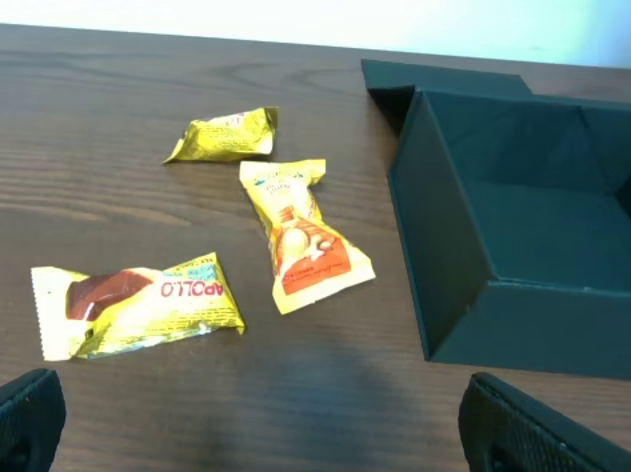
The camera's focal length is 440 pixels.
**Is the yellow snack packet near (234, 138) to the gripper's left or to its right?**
Left

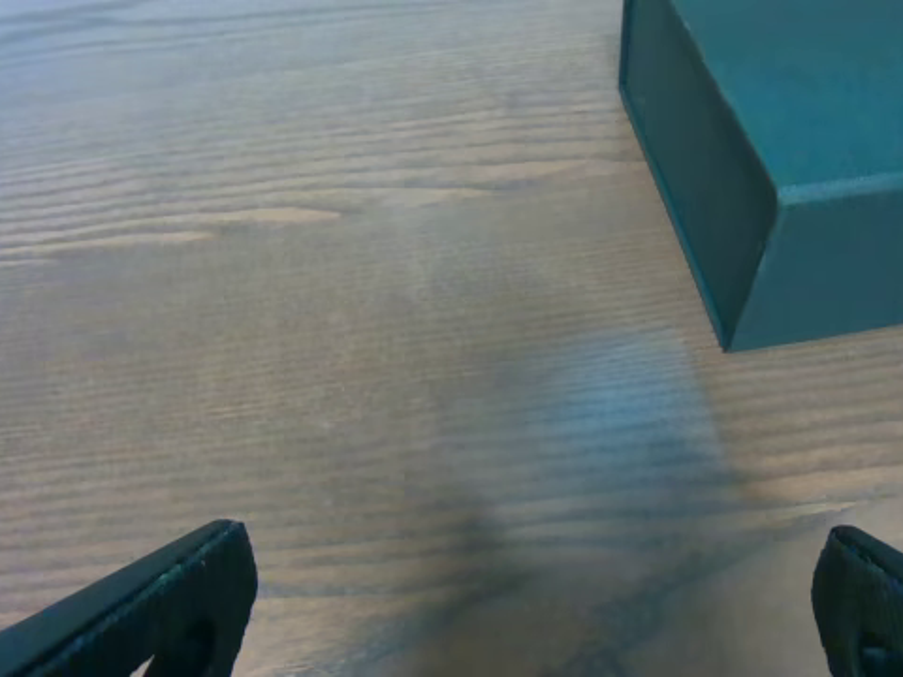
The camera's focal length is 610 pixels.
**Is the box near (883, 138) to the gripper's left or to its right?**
Right

